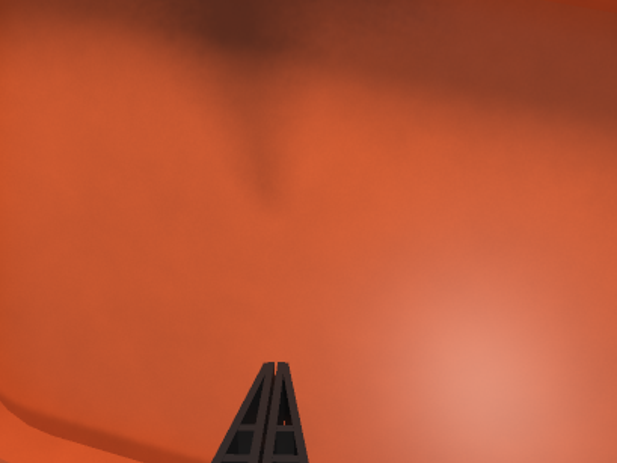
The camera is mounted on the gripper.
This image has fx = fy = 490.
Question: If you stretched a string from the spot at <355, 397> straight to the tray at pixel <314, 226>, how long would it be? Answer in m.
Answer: 0.065 m.

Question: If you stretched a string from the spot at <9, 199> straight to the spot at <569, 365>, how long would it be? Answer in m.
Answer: 0.201 m.

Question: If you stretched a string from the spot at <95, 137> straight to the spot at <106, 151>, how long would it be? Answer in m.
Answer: 0.006 m.

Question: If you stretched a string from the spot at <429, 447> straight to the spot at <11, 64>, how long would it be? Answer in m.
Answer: 0.195 m.

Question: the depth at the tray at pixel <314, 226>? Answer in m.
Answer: 0.160 m.

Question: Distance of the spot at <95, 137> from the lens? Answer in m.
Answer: 0.164 m.

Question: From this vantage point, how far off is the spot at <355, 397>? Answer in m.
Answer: 0.175 m.

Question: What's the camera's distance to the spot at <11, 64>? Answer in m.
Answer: 0.161 m.

